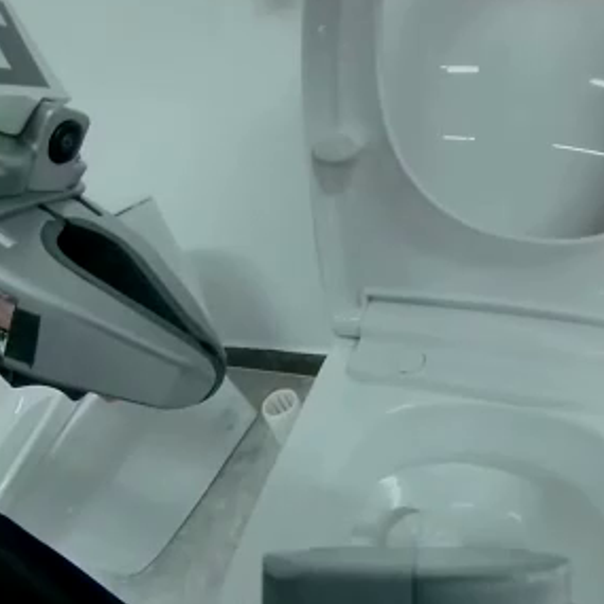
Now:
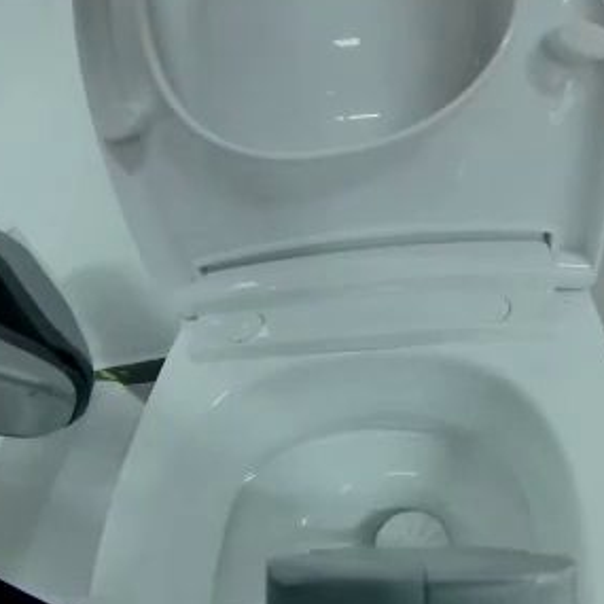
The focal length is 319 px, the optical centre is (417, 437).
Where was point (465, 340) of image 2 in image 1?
[594, 412]
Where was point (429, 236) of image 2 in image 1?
[577, 317]
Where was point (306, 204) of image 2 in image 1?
[485, 269]
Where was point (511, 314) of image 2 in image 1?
out of view
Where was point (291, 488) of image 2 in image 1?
[399, 502]
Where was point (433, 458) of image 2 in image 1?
[527, 500]
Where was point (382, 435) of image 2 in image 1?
[488, 472]
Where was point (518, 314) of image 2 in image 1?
out of view
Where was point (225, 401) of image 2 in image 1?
[382, 421]
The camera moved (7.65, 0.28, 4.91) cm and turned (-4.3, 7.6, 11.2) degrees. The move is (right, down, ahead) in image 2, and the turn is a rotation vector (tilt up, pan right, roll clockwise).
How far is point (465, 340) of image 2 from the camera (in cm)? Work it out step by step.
Same point in image 1: (594, 412)
Lens distortion: too large to triangulate
Depth ≈ 22.6 cm
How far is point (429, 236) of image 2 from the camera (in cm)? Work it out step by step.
Same point in image 1: (577, 317)
Lens distortion: too large to triangulate
Depth ≈ 22.7 cm
